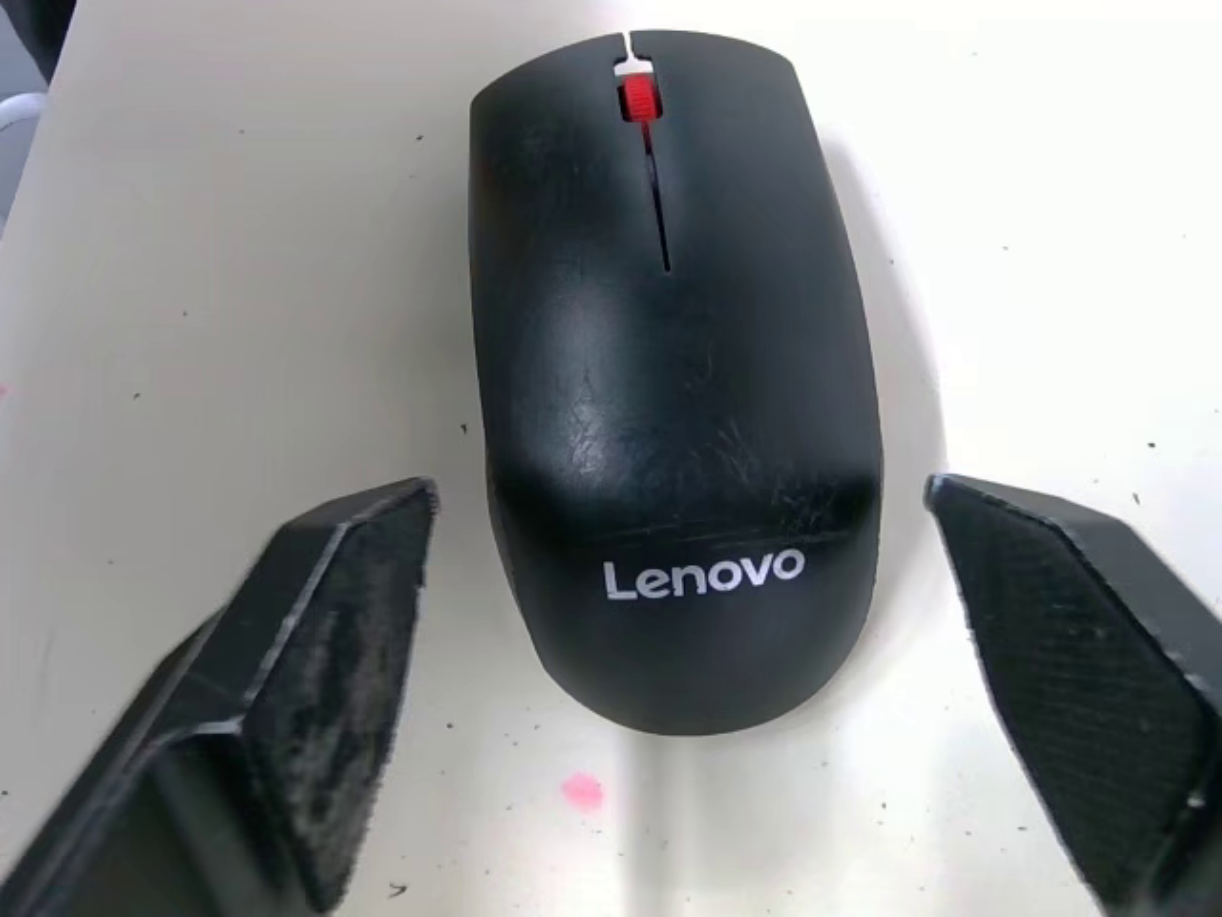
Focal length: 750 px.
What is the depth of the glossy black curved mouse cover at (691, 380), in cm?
11.0
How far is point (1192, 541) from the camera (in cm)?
11.8
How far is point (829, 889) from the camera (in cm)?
10.7
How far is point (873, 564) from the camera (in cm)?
10.5
